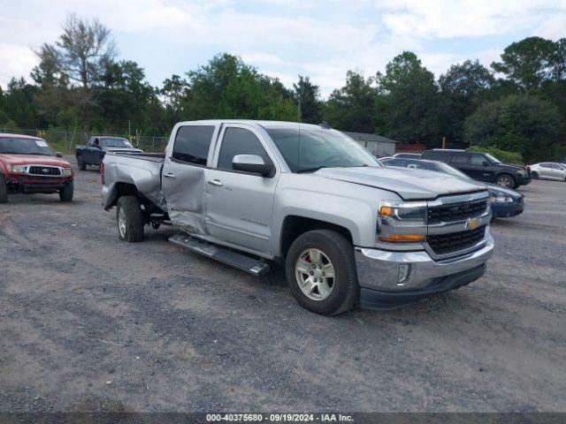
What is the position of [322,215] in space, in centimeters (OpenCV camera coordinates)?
(36, 3, 411)

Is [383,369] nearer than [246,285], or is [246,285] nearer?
[383,369]

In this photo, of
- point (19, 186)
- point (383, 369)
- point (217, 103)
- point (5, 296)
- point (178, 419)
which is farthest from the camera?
point (217, 103)

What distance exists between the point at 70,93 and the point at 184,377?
164 ft

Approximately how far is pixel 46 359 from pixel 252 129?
119 inches

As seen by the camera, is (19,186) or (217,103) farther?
(217,103)

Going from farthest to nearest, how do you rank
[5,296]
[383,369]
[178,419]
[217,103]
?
[217,103] → [5,296] → [383,369] → [178,419]

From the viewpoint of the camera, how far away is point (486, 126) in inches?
1829

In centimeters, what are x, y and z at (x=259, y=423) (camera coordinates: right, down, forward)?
(-14, 129, 274)

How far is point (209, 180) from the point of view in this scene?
5.39 meters

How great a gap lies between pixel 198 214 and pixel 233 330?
79.0 inches

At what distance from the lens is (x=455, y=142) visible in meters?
66.7

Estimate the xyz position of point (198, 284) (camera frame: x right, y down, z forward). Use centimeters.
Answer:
(-98, 84, 521)

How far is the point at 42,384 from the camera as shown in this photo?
3.10 metres

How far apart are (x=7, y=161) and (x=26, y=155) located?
0.66m

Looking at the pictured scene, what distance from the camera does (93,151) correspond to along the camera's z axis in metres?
21.1

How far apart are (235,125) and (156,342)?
8.86ft

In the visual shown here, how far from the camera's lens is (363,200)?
387cm

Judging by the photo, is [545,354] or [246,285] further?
[246,285]

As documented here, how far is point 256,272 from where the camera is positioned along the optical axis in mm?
4672

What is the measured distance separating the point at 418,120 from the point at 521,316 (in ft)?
223

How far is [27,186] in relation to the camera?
1056 cm

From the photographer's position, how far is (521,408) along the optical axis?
297cm
